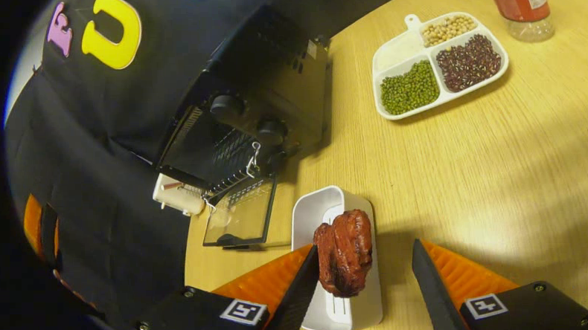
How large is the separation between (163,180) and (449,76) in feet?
2.314

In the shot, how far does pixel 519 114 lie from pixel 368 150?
0.540ft

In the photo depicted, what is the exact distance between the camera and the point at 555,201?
84mm

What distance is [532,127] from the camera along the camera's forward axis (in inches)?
4.35

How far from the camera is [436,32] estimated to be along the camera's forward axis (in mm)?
200

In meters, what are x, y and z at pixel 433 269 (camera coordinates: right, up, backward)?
(0.065, -0.062, -0.094)

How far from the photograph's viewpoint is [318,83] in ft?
1.117

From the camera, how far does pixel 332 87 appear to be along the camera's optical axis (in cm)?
37.2

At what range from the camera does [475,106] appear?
0.160 meters

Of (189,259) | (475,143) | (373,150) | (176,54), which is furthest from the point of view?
(189,259)

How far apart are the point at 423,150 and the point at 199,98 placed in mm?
247

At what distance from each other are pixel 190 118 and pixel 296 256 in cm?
24.5

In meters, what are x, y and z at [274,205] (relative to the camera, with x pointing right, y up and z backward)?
(-0.033, -0.073, -0.376)

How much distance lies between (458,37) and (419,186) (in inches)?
7.40

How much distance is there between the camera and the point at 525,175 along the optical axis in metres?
0.110

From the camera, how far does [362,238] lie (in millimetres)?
125

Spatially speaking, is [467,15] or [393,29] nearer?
[467,15]

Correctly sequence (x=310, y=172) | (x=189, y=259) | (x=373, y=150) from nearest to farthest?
(x=373, y=150)
(x=310, y=172)
(x=189, y=259)

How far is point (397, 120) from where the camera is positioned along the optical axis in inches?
9.15

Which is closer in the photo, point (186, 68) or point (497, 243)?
point (497, 243)

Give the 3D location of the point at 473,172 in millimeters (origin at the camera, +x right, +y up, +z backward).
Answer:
(138, -9, -148)

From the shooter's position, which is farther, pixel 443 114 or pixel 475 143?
pixel 443 114

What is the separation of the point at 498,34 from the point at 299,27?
1.122 ft
